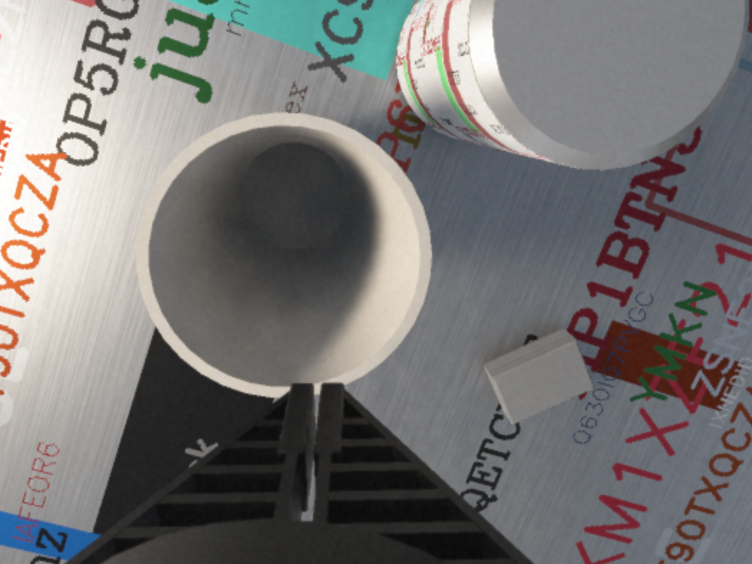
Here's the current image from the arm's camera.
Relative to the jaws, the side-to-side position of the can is 2in right.
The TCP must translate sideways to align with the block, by 4in right.
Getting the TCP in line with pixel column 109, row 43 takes 3in left and 3in up.
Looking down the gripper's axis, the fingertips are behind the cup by 5in.
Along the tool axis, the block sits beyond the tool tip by 5in.
